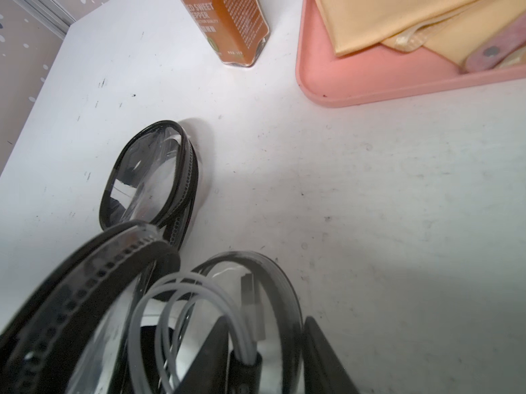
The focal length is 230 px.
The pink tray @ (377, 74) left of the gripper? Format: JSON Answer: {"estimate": false}
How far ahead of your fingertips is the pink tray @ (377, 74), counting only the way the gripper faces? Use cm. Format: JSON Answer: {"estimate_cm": 11.0}
